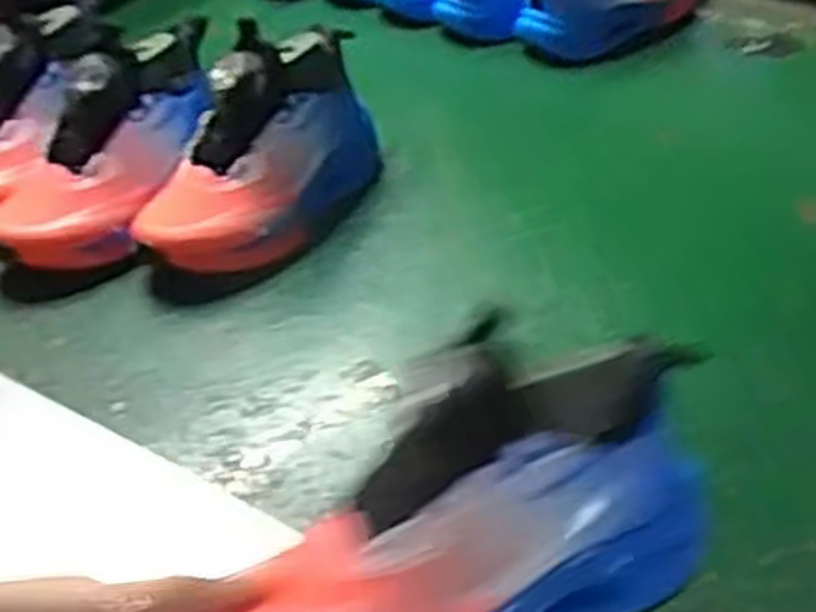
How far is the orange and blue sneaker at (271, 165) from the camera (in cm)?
80.9
